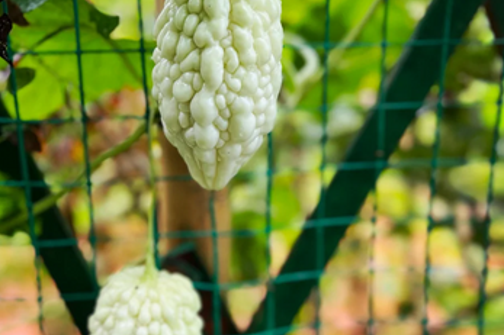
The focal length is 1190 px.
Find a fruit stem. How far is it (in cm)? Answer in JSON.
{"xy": [151, 205], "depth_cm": 62.1}
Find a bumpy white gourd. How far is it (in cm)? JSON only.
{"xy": [218, 71], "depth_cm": 52.0}
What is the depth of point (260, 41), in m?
0.526
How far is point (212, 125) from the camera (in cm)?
52.8
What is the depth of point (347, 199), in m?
0.709
